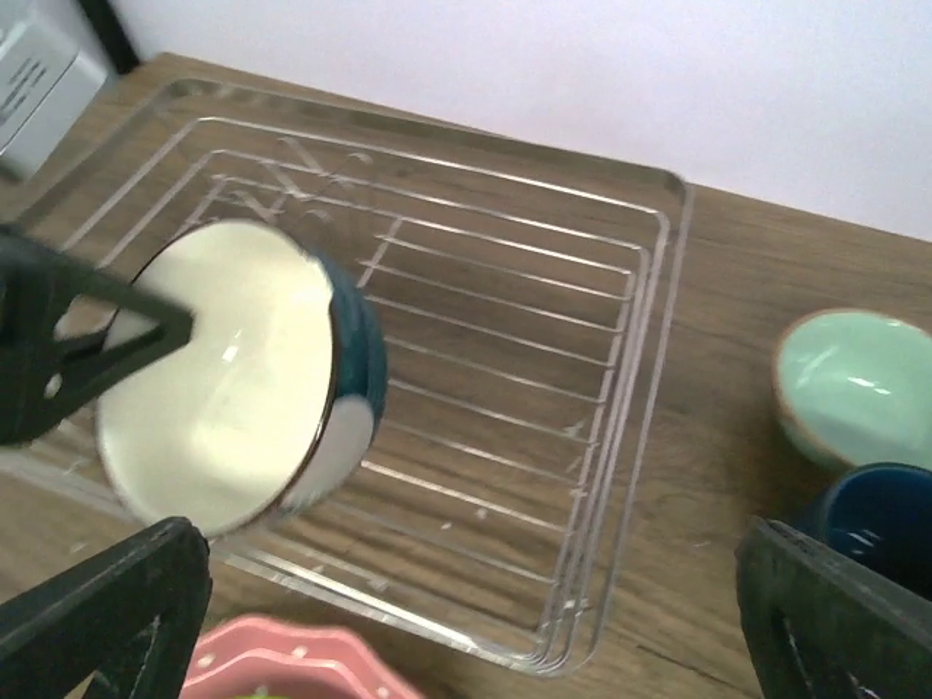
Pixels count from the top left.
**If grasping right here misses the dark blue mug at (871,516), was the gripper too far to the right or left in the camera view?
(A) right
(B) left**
B

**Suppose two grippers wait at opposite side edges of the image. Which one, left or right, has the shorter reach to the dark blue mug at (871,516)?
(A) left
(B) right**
B

